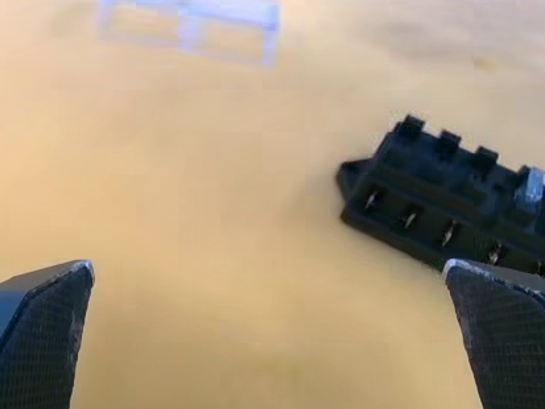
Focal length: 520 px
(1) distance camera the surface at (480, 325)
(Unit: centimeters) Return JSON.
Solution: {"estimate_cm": 9.3}
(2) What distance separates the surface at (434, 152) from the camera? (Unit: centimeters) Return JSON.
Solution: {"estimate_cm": 20.4}
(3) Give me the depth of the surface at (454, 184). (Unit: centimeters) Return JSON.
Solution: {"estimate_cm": 19.3}
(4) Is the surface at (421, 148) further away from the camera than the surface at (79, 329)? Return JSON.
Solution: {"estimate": true}
